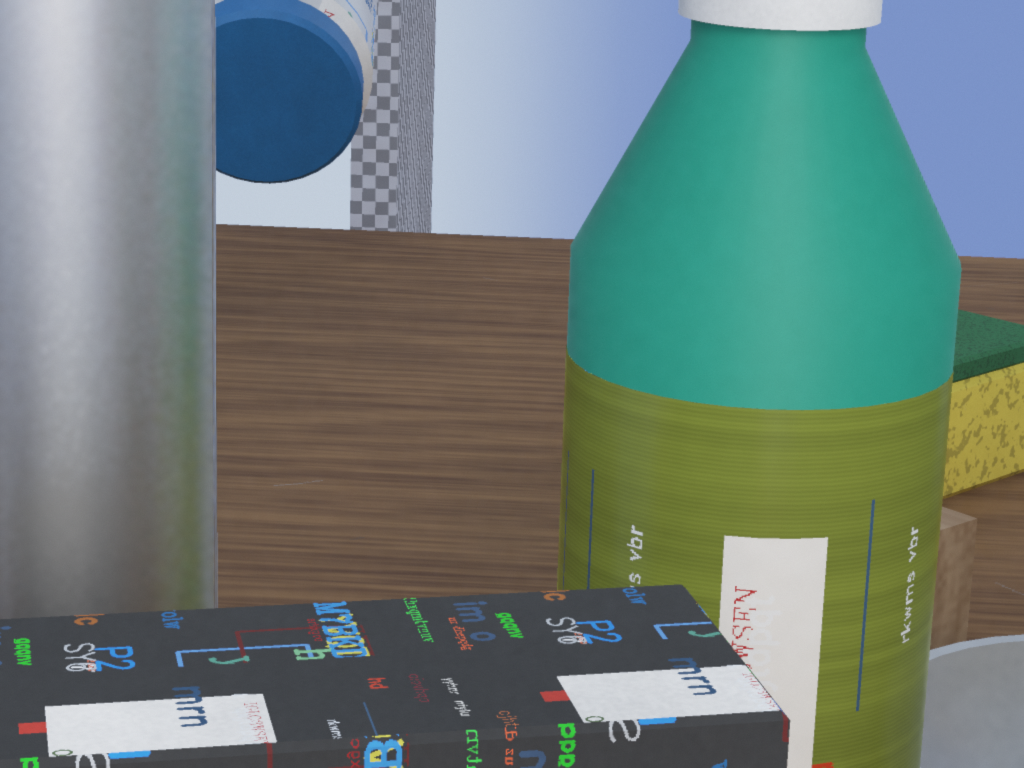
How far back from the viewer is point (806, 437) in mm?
344

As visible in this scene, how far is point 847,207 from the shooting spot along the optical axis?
34.2cm

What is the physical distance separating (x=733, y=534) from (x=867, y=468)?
0.022m

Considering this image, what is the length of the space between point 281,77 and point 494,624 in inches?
20.73

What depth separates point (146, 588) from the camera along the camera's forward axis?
32.3 cm

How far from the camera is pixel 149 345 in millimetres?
314

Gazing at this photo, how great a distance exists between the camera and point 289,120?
777 millimetres

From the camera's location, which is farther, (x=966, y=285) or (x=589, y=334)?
(x=966, y=285)

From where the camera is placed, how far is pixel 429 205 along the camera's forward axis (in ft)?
6.715

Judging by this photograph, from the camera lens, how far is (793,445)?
344 millimetres

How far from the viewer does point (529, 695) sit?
0.243 m

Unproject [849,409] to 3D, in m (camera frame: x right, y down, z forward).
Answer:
(0.048, 0.004, 0.344)

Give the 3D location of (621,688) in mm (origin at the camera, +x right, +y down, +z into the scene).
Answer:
(11, 31, 245)

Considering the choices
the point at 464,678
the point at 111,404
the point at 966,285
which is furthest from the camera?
the point at 966,285

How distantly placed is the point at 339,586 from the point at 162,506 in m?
0.217

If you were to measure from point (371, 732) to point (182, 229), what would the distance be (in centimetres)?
10.2

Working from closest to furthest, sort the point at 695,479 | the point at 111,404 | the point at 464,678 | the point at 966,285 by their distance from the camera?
the point at 464,678 → the point at 111,404 → the point at 695,479 → the point at 966,285

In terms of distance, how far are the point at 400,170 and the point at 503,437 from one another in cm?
115.5

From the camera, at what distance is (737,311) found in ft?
1.112

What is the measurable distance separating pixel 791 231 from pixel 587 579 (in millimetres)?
64

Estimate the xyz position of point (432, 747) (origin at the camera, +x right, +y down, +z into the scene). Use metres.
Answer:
(-0.008, 0.035, 0.233)

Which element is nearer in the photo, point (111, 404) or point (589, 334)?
point (111, 404)

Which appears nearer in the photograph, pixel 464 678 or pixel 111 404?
pixel 464 678
